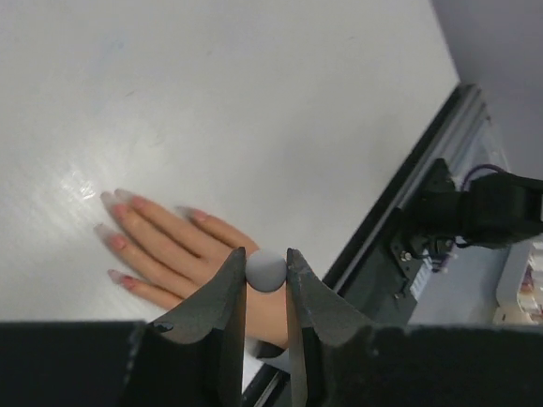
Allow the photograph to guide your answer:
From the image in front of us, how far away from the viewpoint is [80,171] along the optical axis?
264 mm

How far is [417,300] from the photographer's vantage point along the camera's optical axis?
0.53m

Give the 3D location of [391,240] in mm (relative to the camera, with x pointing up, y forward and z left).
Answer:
(-49, 484, -159)

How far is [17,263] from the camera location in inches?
9.37

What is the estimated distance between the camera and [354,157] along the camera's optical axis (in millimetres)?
453

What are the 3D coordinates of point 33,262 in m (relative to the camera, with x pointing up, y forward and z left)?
(-0.039, 0.244, 0.160)

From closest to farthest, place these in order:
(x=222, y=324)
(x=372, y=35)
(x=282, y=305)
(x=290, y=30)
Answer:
(x=222, y=324)
(x=282, y=305)
(x=290, y=30)
(x=372, y=35)

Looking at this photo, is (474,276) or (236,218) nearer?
(236,218)

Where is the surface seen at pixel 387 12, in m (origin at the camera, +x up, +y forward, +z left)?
(0.261, 0.507, -0.159)

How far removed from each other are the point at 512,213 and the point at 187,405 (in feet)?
1.53

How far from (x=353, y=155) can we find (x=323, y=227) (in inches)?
4.02

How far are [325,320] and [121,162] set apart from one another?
246 millimetres

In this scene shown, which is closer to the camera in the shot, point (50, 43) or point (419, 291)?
point (50, 43)

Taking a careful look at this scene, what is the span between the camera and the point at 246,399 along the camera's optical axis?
34.8 centimetres

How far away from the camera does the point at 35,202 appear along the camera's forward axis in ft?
0.81

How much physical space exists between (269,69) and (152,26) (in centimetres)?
12.1

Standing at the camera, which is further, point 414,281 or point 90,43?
point 414,281

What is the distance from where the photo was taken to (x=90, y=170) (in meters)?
0.27

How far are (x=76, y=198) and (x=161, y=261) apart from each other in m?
0.08

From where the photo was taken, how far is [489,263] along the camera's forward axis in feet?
2.25

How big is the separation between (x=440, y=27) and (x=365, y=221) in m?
0.37

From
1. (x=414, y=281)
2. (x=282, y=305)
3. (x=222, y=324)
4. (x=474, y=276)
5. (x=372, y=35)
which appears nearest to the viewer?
(x=222, y=324)

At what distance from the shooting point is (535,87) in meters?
0.62
